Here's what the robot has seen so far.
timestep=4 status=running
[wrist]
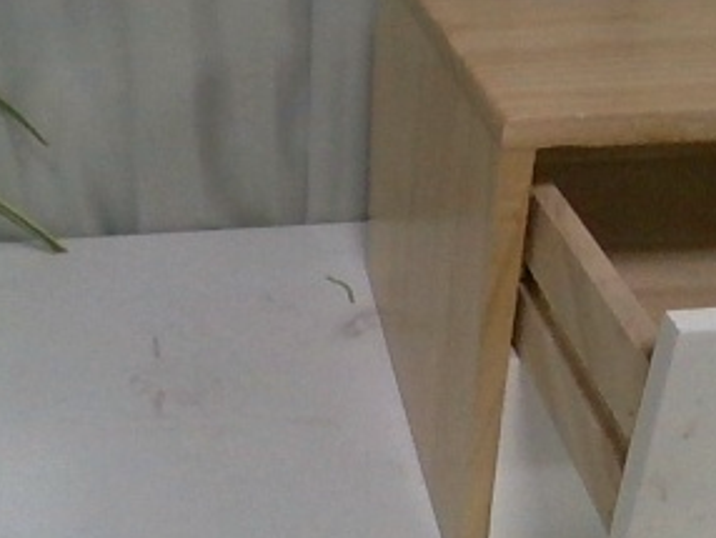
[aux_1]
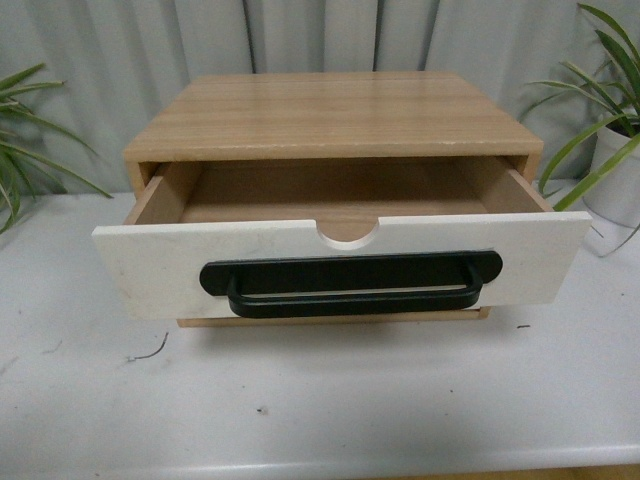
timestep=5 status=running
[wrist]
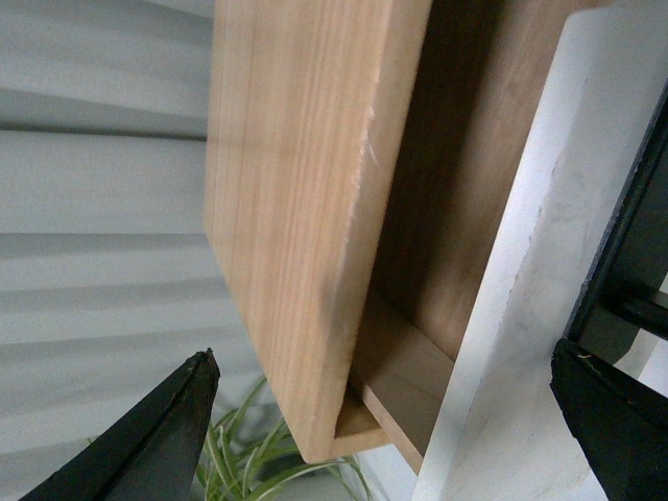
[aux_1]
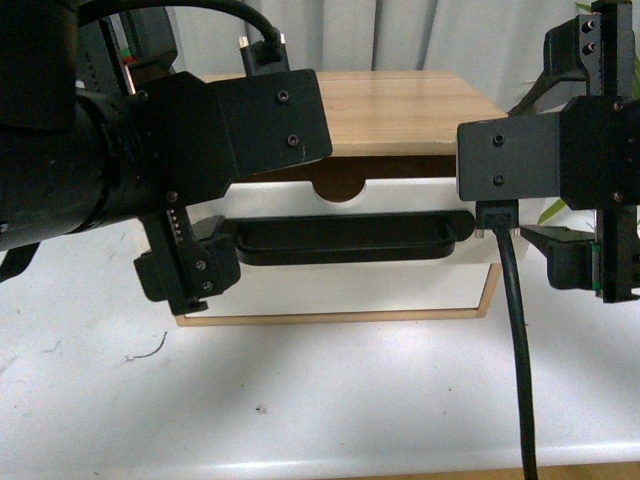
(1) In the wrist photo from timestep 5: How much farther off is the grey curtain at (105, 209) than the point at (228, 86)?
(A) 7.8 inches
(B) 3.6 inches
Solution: B
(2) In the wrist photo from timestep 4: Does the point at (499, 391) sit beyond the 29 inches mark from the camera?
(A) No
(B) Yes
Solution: A
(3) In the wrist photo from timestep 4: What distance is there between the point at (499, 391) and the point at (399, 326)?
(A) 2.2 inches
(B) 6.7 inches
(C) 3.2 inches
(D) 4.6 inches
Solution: B
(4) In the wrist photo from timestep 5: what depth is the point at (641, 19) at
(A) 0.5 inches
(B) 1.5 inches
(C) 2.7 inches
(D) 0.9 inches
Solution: C
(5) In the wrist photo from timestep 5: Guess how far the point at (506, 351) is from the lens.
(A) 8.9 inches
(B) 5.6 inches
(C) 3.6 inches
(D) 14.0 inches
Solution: C
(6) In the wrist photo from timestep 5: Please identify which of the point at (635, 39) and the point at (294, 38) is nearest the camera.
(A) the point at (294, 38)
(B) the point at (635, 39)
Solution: B
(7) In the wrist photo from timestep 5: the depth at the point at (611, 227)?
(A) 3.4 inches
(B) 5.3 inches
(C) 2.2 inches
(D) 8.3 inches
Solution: A
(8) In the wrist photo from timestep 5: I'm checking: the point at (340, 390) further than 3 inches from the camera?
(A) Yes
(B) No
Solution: A
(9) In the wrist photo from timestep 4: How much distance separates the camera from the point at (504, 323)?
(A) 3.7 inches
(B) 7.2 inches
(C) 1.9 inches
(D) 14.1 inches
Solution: D
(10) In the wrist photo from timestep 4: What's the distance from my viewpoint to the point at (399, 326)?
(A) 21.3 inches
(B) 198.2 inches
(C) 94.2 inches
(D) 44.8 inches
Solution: A
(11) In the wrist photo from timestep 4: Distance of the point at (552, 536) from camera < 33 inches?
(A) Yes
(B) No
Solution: A
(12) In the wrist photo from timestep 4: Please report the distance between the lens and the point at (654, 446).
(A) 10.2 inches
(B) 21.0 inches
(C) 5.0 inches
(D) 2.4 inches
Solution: A
